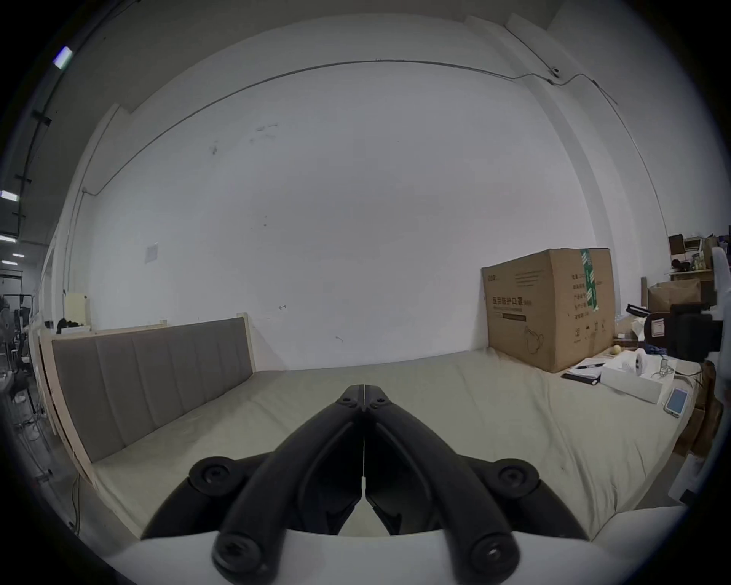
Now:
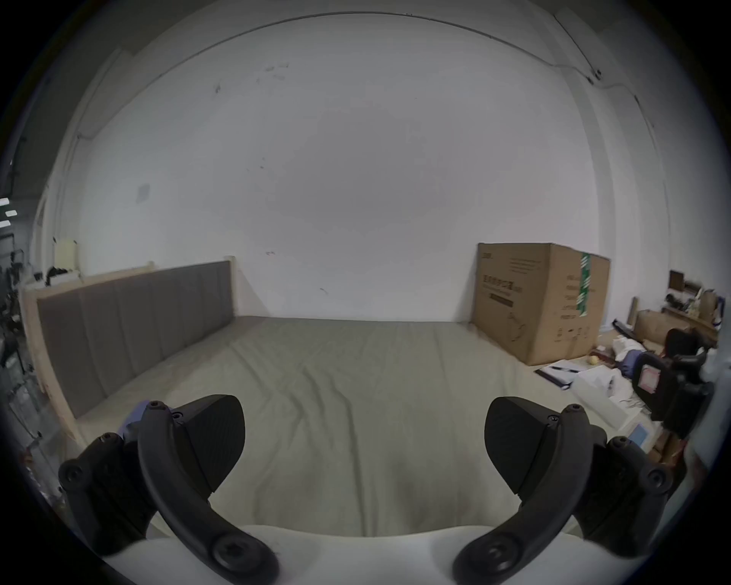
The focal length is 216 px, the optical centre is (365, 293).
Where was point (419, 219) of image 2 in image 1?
[421, 256]
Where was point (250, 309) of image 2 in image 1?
[268, 364]
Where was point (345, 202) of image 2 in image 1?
[348, 250]
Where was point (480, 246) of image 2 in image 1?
[483, 270]
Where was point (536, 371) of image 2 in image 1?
[562, 376]
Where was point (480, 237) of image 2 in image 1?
[481, 261]
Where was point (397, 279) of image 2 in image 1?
[410, 317]
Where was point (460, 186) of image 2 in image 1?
[454, 217]
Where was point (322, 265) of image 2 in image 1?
[334, 314]
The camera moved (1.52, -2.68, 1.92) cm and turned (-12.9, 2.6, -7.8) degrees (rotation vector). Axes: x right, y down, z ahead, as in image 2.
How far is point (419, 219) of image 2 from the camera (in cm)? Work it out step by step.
In image 1: (421, 256)
Lens distortion: small
Without the rotation = (421, 256) rotated by (12.9, -2.6, 7.8) degrees = (422, 212)
Parallax in y = 212 - 219 = -7 px, too small to triangulate
Estimated depth ≈ 116.7 cm
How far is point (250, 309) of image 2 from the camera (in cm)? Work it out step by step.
In image 1: (268, 364)
Lens distortion: too large to triangulate
Estimated depth ≈ 125.7 cm
